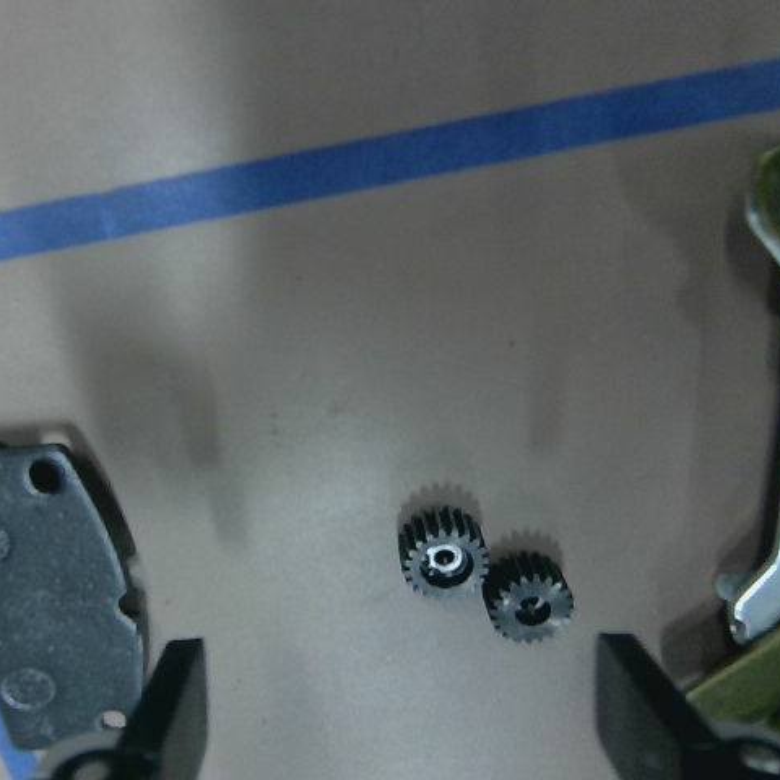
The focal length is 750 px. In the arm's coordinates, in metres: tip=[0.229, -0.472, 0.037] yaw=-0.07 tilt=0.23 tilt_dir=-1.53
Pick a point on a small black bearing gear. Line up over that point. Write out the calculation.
Small black bearing gear: pixel (444, 559)
Where the gripper would land: (384, 567)
Offset right in the picture ≈ 0.016 m
Offset up in the picture ≈ 0.004 m
Picture right, in the arm's axes = (cos(yaw), sin(yaw)) = (cos(-0.07), sin(-0.07)) = (0.998, -0.070)
Picture up, in the arm's axes = (-sin(yaw), cos(yaw)) = (0.070, 0.998)
Move = offset right × picture right + offset up × picture up = 0.016 × (0.998, -0.070) + 0.004 × (0.070, 0.998) = (0.016, 0.003) m
Goal = tip + move = (0.229, -0.472) + (0.016, 0.003) = (0.245, -0.469) m
Distance to move = √(0.016² + 0.003²) = 0.016 m
Lined up before moving (within 0.02 m)? 0.016 < 0.02, so yes
